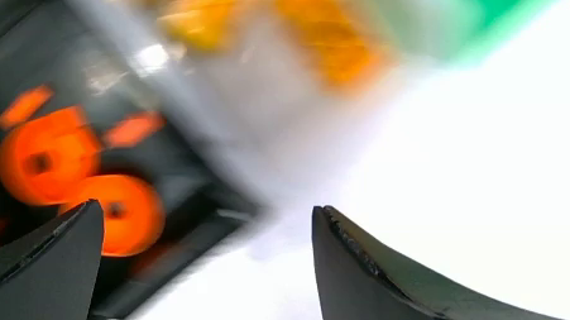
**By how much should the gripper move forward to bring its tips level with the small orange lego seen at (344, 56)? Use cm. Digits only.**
11.8

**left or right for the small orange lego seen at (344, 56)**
right

